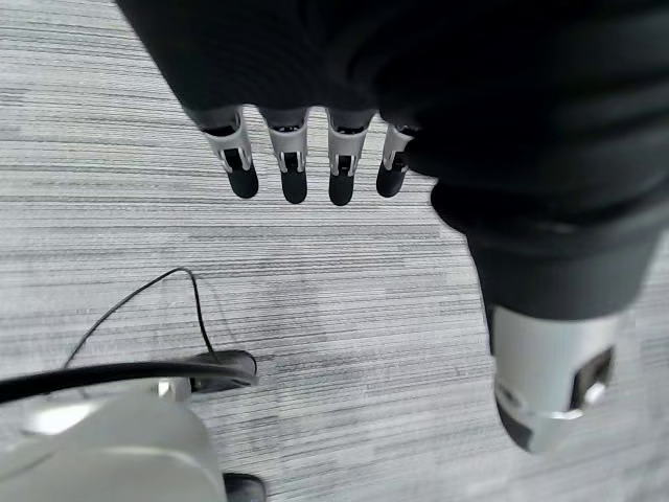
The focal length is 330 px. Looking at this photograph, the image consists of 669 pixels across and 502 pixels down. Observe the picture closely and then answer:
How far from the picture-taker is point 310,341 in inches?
25.45

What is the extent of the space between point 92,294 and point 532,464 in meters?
0.982

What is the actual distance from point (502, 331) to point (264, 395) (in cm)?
61.2

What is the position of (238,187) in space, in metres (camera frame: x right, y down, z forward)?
(-0.056, -0.044, 0.178)

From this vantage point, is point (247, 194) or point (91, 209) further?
point (91, 209)

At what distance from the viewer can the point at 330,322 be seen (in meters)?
0.663

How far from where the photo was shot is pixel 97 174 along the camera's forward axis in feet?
1.899

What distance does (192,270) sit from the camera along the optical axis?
1.969 ft

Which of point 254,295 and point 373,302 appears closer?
point 254,295

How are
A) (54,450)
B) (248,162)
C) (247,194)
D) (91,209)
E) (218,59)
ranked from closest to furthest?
1. (218,59)
2. (248,162)
3. (247,194)
4. (54,450)
5. (91,209)

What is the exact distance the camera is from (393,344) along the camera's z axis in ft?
2.285

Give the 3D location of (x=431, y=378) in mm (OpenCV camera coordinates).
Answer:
(192, 237, 712)

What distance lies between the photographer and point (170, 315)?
58.1 centimetres

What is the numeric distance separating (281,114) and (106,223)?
0.608 meters

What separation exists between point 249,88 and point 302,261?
59.1cm

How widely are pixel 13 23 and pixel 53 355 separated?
59.5cm

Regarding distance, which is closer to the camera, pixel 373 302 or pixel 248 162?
pixel 248 162

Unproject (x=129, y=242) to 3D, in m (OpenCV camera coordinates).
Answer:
(-0.375, -0.047, 0.578)

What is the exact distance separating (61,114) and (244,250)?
39.0 centimetres

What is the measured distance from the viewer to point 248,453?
0.587 metres

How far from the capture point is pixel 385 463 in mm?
658

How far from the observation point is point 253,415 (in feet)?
1.961

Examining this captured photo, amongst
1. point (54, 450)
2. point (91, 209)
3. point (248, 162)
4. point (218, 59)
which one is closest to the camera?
point (218, 59)
